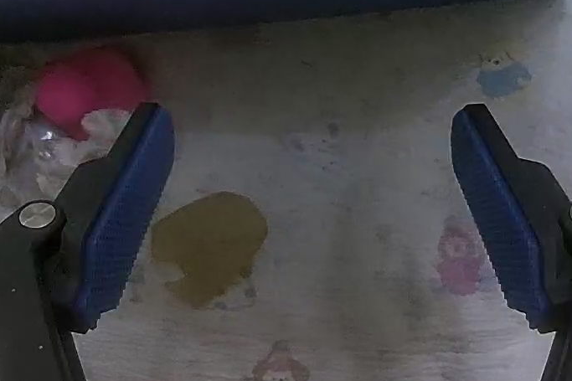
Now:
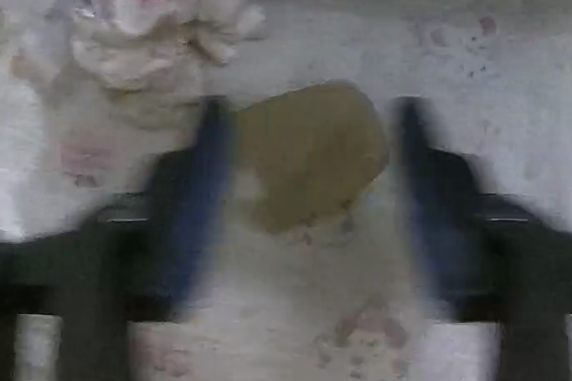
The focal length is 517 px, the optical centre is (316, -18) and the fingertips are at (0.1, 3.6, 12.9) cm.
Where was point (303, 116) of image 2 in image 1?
[204, 218]
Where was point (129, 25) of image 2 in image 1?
[69, 161]
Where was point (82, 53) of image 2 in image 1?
[45, 185]
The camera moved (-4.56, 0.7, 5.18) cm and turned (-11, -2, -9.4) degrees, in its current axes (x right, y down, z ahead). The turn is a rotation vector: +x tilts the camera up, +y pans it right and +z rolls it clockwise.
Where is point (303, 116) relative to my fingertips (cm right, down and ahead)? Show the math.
Same point in image 1: (204, 218)
Lens distortion: too large to triangulate
Depth ≈ 15.8 cm
Right of the camera = (x − centre x) × depth ÷ focal length = (303 − 316) × 15.8 ÷ 517 = -0.4 cm
Down from the camera = (y − centre y) × depth ÷ focal length = (116 − (-18)) × 15.8 ÷ 517 = 4.1 cm
Offset = (right, down, depth) − fingertips = (-0.4, 4.1, 15.8) − (0.1, 3.6, 12.9) = (-0.5, 0.5, 2.9) cm
Between the fingers? no
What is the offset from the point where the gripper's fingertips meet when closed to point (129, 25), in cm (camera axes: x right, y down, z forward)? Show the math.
Same point in image 1: (69, 161)
Lens distortion: too large to triangulate
Depth ≈ 14.3 cm
Right of the camera ≈ -5.4 cm
Down from the camera ≈ 1.2 cm
Offset = (right, down, depth) − fingertips = (-5.4, 1.2, 14.3) − (0.1, 3.6, 12.9) = (-5.5, -2.4, 1.4) cm
Between the fingers? no
